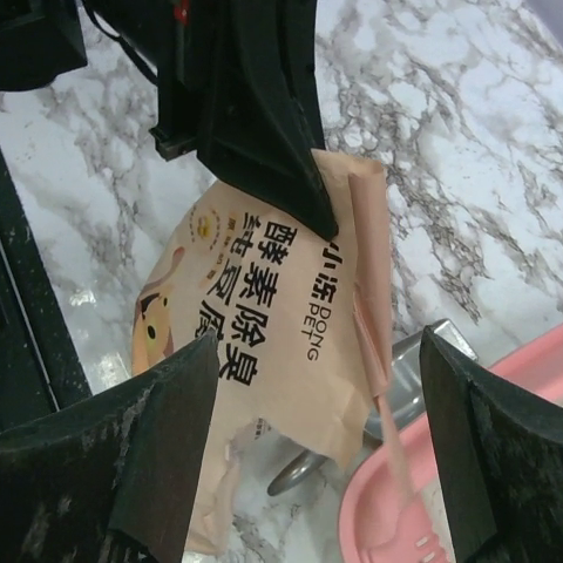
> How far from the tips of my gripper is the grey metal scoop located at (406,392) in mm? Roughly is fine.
334 mm.
